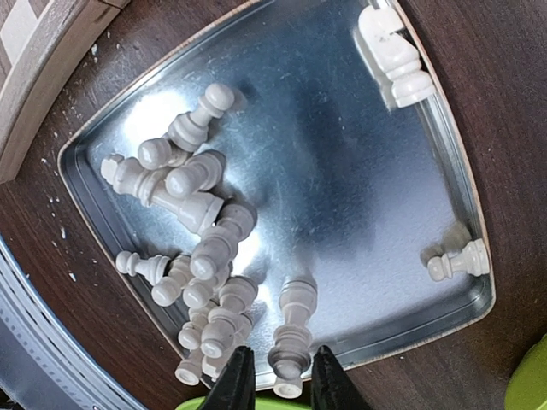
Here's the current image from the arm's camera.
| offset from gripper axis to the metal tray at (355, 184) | 3 cm right and 5 cm up |
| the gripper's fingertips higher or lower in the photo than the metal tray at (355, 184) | lower |
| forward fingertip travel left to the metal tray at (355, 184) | 5 cm |
